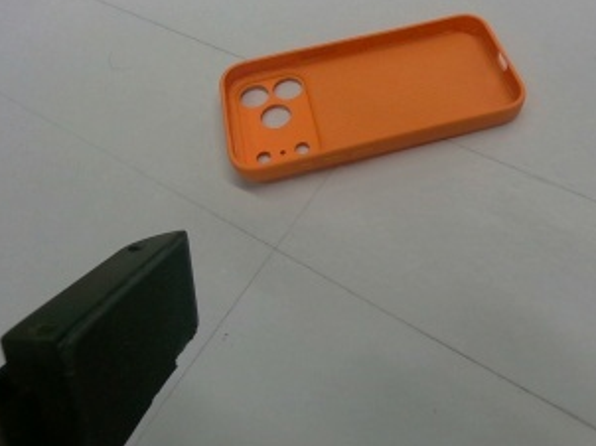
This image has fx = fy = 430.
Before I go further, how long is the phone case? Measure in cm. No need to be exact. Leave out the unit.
16

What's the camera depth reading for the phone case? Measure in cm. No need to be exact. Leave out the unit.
24

